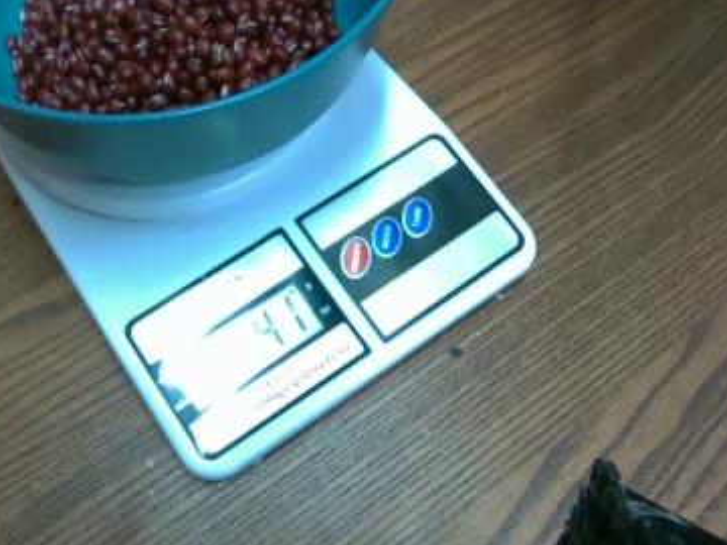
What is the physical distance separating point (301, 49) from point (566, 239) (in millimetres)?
128

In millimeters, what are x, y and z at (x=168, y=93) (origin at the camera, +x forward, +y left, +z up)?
(218, 67, 61)

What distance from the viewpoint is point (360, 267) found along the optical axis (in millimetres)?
241

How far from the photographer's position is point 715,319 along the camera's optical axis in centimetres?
26.8

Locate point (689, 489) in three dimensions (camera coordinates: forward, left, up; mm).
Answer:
(241, -111, -75)

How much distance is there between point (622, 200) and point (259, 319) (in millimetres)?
159

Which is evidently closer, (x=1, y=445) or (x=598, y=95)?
(x=1, y=445)

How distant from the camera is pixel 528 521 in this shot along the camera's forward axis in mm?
230

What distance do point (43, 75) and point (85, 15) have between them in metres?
0.029

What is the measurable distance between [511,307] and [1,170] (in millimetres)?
218

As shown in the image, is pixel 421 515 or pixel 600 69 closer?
pixel 421 515

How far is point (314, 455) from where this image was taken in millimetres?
230

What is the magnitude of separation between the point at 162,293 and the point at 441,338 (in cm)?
10.4

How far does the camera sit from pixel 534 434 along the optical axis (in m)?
0.242

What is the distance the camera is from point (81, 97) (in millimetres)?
217

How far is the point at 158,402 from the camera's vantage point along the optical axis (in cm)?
21.3

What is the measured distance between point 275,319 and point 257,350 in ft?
0.041

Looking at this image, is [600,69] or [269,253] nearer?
[269,253]

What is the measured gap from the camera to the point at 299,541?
8.60 inches

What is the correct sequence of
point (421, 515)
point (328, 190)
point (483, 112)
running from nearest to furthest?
point (421, 515) < point (328, 190) < point (483, 112)

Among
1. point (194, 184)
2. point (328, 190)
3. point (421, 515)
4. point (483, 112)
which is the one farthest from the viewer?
point (483, 112)

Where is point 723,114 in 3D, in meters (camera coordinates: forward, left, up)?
(0.308, -0.154, 0.068)

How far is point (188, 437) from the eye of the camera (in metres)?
0.211
